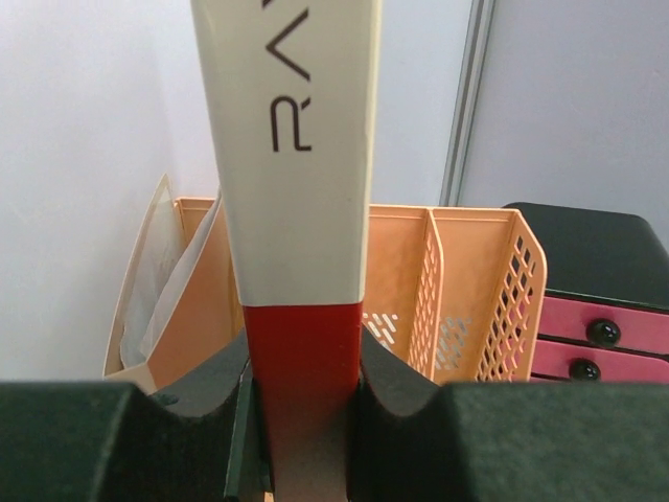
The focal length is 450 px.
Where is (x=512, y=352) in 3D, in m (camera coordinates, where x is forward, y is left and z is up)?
(0.414, -0.161, -0.093)

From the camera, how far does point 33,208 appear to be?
0.37 meters

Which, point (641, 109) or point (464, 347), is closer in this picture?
point (464, 347)

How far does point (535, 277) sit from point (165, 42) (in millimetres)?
378

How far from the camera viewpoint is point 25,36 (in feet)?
1.04

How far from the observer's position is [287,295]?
0.08 metres

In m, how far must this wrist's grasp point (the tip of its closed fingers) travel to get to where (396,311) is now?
0.35

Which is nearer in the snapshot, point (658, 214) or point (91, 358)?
point (91, 358)

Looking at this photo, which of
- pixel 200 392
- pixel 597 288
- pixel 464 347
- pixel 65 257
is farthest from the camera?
pixel 464 347

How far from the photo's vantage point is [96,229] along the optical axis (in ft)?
1.36

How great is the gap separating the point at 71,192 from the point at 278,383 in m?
0.38

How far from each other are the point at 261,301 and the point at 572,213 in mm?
604

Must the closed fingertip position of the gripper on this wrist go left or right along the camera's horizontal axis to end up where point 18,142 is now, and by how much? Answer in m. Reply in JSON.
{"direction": "left", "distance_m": 0.239}

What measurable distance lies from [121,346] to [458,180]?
753 mm

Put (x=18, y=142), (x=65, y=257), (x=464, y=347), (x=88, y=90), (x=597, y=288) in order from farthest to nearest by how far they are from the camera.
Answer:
(x=464, y=347) > (x=597, y=288) > (x=65, y=257) > (x=88, y=90) > (x=18, y=142)

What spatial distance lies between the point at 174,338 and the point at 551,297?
14.96 inches

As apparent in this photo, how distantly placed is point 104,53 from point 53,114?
6.4 centimetres

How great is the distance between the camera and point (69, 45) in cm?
33.9

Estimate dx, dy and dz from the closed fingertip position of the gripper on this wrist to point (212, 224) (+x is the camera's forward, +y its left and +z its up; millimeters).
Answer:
(170, 79, 39)

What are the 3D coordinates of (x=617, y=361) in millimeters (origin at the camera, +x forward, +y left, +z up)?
(486, -300, -118)

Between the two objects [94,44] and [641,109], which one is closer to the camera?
[94,44]

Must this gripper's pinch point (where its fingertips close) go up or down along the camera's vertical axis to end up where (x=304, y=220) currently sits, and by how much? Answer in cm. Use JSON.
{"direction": "up", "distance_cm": 2.5}

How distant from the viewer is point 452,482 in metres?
0.04

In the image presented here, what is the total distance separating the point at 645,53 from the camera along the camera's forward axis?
1.999 ft

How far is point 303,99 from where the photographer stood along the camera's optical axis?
60 millimetres

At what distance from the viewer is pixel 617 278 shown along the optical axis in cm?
47.8

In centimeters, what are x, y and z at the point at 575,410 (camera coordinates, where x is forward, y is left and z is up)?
(3.4, -1.8, -1.2)
